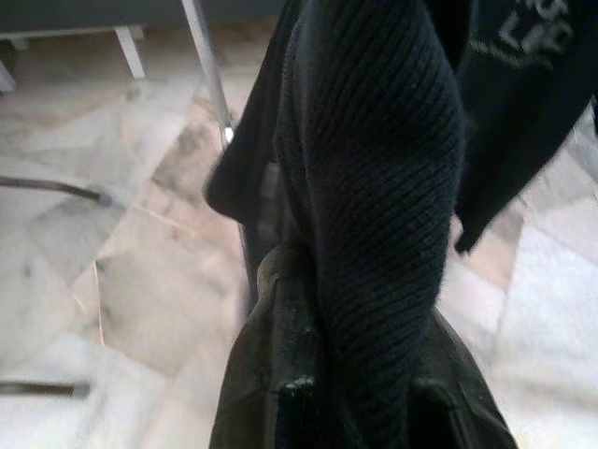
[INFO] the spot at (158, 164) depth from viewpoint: 40.6 inches.
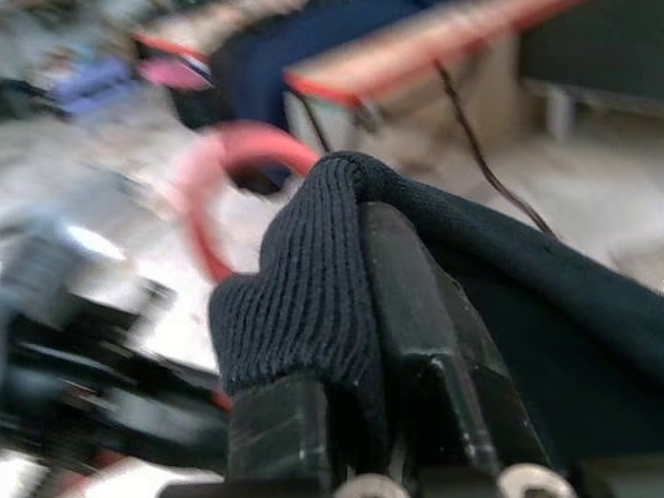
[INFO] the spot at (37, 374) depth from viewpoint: 6.4 inches.
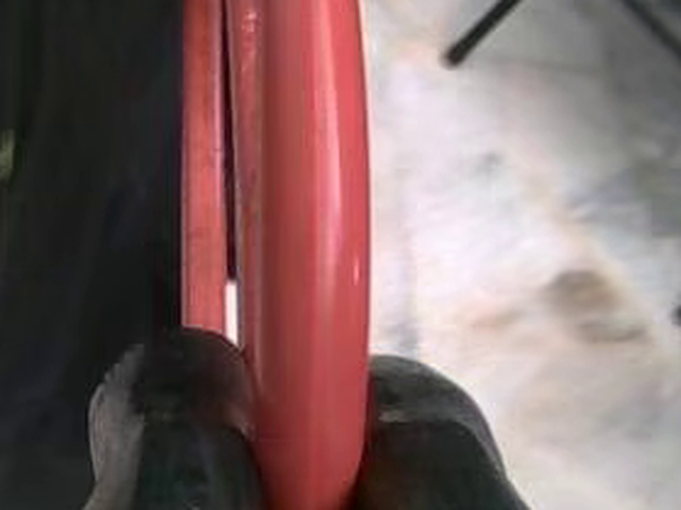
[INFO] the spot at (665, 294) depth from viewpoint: 46.5 inches.
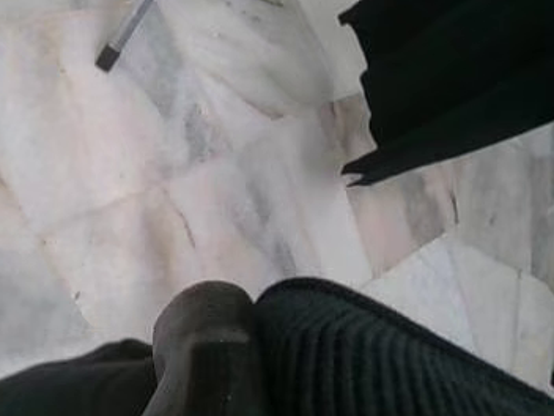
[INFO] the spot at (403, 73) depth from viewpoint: 38.7 inches.
